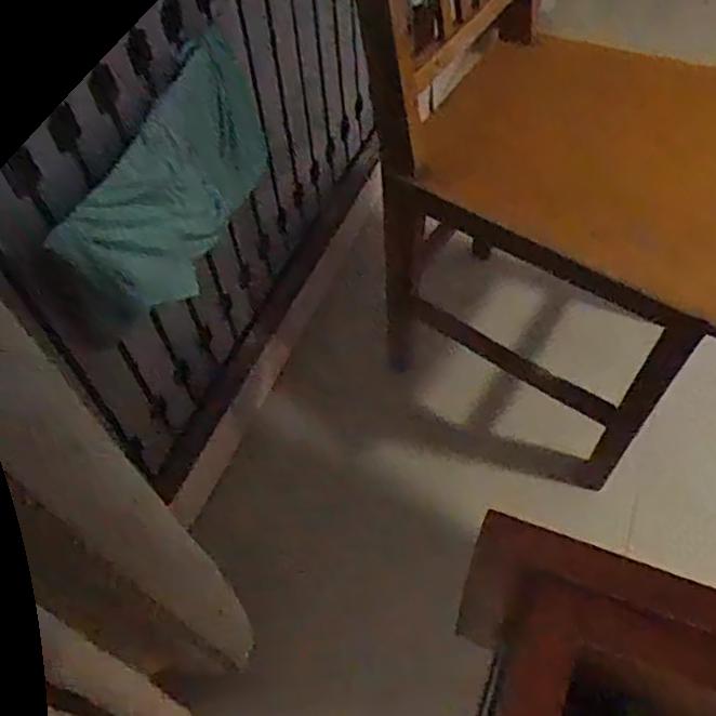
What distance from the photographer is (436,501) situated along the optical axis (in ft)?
3.519

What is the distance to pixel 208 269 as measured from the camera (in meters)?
0.894

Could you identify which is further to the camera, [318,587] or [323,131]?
[323,131]

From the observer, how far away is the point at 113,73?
65.6 cm

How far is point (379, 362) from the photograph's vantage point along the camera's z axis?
134.3 cm

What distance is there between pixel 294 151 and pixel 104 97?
64.1cm

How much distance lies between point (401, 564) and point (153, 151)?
27.89 inches

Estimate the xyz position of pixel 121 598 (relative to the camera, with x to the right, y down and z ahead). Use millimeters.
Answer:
(-298, 303, 871)

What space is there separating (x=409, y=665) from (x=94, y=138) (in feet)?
2.692

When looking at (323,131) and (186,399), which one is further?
(323,131)

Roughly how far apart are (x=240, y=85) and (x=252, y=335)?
373mm

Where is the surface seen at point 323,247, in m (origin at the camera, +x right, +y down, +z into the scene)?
(-0.058, -0.188, 1.173)

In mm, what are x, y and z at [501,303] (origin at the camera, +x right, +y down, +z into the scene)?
(238, -91, 1149)

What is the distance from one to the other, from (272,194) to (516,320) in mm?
460

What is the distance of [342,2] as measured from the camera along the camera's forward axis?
99.2cm

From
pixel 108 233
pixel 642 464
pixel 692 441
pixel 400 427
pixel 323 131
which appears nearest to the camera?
pixel 108 233

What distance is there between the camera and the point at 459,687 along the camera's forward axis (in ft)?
3.184

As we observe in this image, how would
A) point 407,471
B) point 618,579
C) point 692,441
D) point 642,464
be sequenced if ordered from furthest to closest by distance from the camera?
1. point 407,471
2. point 642,464
3. point 692,441
4. point 618,579

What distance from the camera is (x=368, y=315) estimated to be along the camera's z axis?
4.259ft

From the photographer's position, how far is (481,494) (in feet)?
3.456

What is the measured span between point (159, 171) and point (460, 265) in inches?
24.34

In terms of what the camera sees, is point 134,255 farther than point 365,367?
No

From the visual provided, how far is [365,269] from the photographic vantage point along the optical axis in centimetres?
127.2
